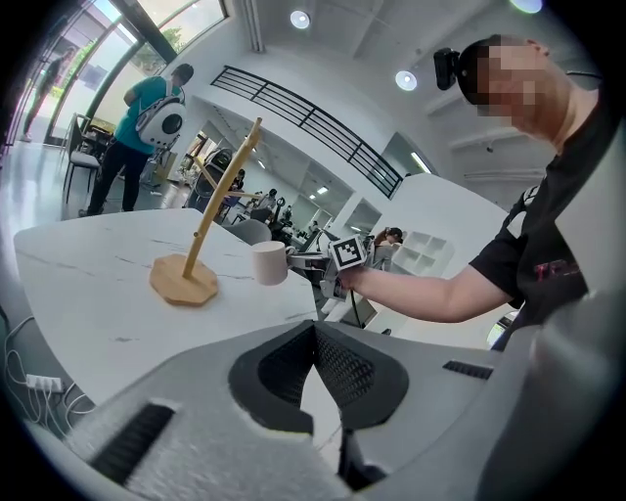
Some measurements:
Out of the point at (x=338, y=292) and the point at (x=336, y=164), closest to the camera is the point at (x=338, y=292).
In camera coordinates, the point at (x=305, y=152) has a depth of three hundred ten centimetres.
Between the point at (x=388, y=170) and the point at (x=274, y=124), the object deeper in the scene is the point at (x=388, y=170).
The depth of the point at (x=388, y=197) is three hundred sixty-one centimetres.
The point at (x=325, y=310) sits one hundred ninety-seven centimetres from the camera.
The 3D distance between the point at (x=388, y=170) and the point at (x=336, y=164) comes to one hundred forty-nine centimetres.
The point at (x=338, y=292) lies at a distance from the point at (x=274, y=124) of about four hundred four centimetres.
